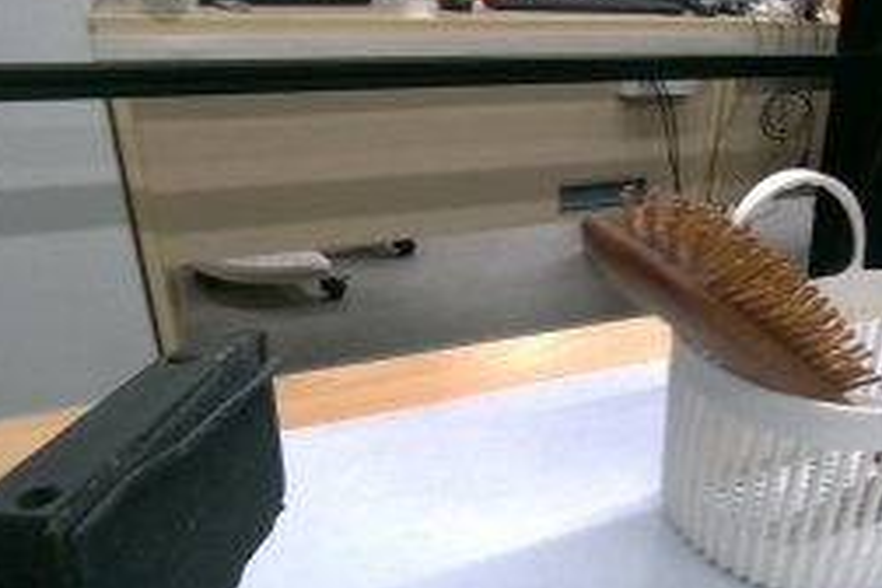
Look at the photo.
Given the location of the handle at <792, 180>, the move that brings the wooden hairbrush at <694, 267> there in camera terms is 60mm to the right, 44mm up and 83mm forward.
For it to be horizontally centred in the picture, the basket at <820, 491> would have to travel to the left.
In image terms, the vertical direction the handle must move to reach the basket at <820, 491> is down.
